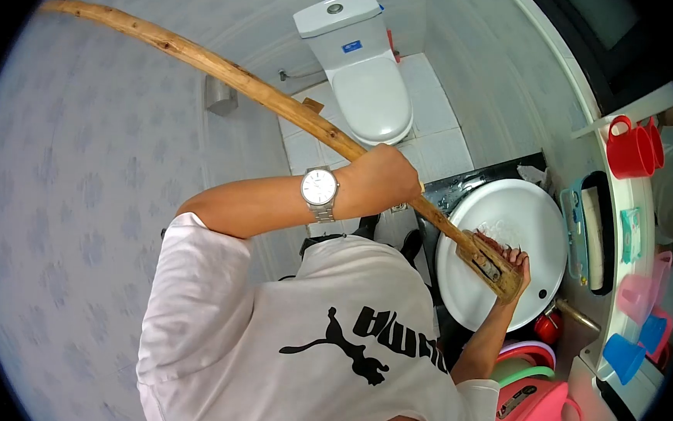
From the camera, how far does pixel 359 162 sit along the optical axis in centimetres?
26.8

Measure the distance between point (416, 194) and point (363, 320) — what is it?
173 millimetres

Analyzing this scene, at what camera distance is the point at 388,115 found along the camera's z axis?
105.1 centimetres

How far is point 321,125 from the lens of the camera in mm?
262

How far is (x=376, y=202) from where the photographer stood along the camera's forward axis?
0.28 m

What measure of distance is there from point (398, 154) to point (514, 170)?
551 millimetres

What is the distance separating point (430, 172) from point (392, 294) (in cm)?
117.3

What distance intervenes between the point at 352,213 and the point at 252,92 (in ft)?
0.58

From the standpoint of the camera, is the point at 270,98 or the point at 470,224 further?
the point at 470,224

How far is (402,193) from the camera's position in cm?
28.5

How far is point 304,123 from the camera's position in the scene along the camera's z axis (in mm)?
254

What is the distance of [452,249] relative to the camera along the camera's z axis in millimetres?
611

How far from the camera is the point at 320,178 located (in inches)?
10.08

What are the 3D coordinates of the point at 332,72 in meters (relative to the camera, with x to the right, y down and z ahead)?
(-0.019, -0.687, 1.040)

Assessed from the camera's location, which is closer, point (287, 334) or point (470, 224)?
point (287, 334)

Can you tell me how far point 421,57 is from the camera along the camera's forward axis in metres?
1.30

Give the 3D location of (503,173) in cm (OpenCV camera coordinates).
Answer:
(50.4, -11.6, 58.0)

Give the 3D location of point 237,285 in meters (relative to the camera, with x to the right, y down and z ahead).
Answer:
(-0.114, 0.086, 0.248)

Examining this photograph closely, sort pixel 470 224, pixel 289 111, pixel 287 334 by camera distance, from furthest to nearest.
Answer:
pixel 470 224
pixel 289 111
pixel 287 334

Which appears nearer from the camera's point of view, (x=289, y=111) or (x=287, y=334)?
(x=287, y=334)

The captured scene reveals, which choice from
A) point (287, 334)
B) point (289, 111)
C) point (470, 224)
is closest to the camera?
point (287, 334)

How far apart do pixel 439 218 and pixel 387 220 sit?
109.4 centimetres

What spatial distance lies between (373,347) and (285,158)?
143.9cm
